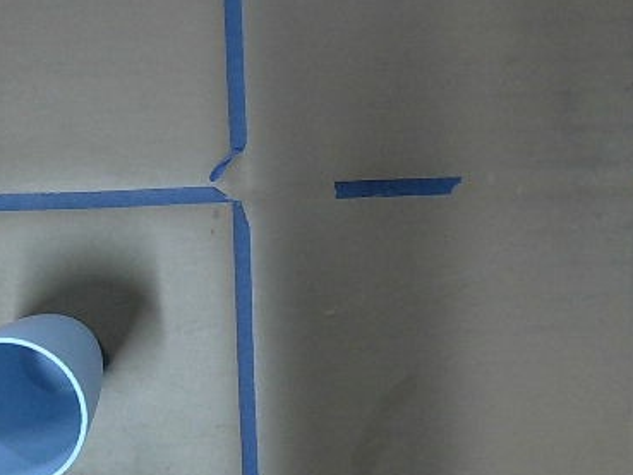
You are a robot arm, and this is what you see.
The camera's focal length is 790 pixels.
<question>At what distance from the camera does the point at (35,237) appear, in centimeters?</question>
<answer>~46.3 centimeters</answer>
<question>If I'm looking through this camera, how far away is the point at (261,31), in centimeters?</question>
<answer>~45.5 centimeters</answer>
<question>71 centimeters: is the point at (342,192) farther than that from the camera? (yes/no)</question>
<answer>no</answer>
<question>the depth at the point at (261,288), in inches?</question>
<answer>~18.8 inches</answer>
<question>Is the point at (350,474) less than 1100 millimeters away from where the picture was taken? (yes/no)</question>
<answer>yes</answer>
